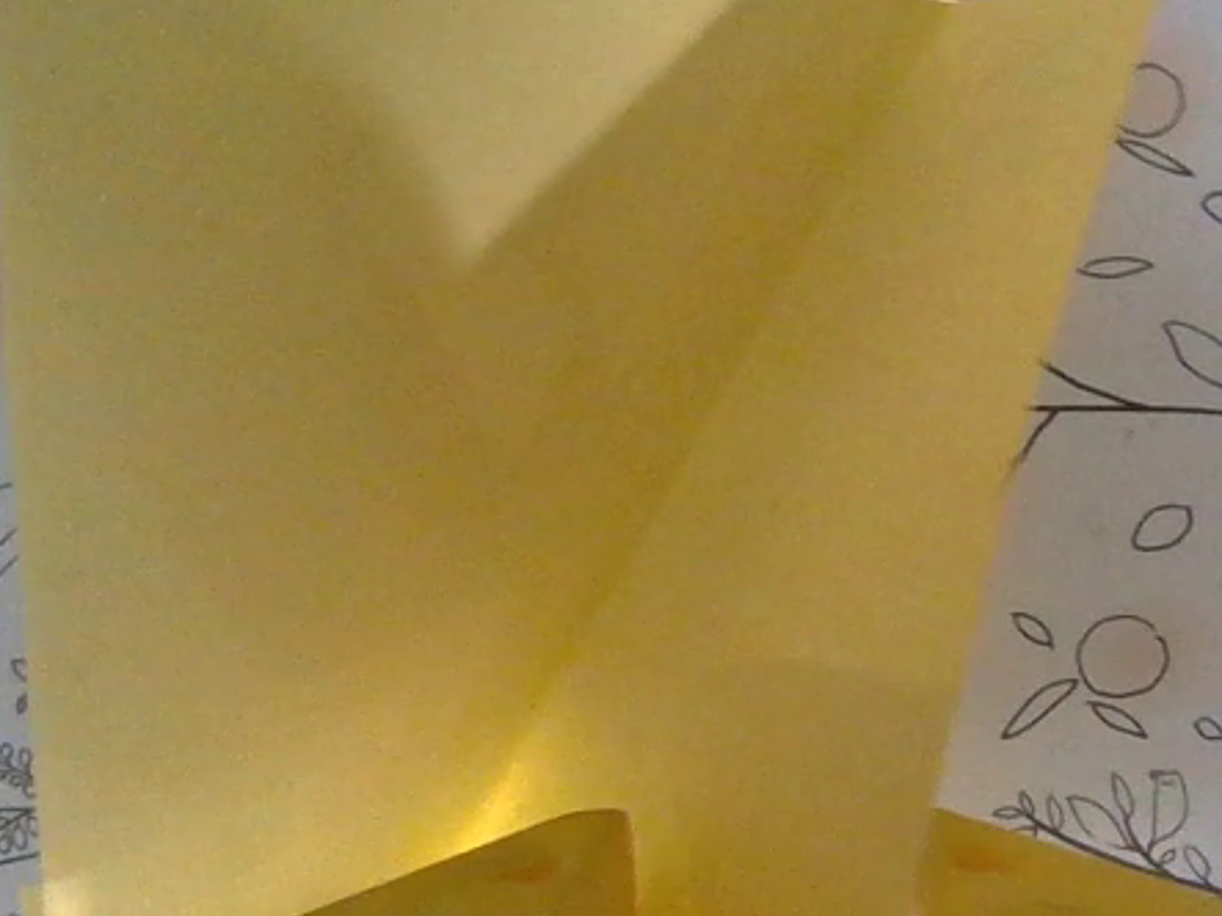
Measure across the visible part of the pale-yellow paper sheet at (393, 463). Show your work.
Real size ~ 10.5 cm
Edge pixels: (12, 409), (989, 549)
Size in pixels = sqrt((989 - 12)**2 + (549 - 409)**2) = 987 px
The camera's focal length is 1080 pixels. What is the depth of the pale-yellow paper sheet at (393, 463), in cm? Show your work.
Distance = focal length * real size / size in pixels = 1080 * 10.5 / 987 = 11.5 cm
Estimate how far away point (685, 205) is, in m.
0.104
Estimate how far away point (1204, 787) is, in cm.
11.1
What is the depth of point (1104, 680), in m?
0.110
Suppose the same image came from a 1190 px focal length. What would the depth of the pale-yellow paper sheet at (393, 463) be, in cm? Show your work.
Distance = focal length * real size / size in pixels = 1190 * 10.5 / 987 = 12.7 cm
